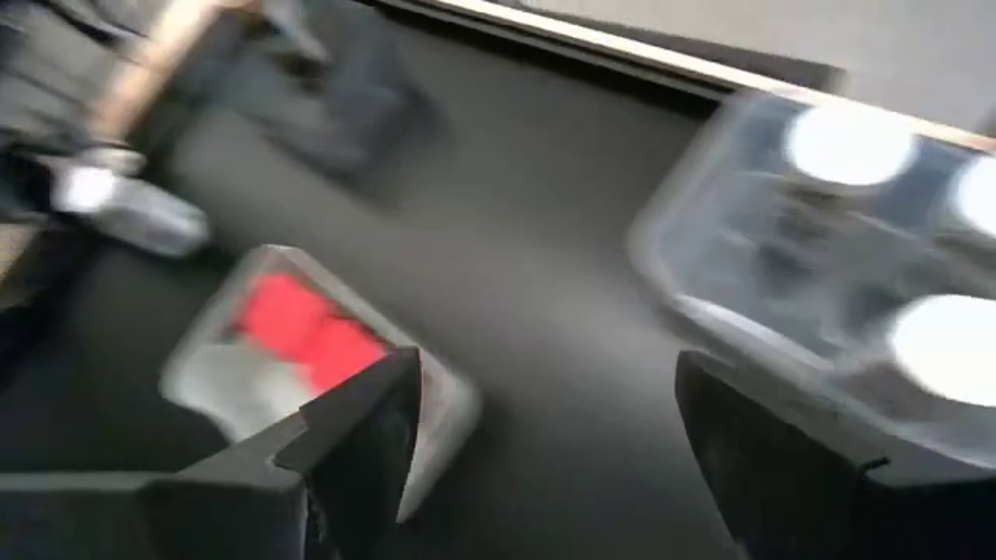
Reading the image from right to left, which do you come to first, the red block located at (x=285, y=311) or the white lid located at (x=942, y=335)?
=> The white lid.
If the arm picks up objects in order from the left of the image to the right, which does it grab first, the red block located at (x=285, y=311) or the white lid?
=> The red block.
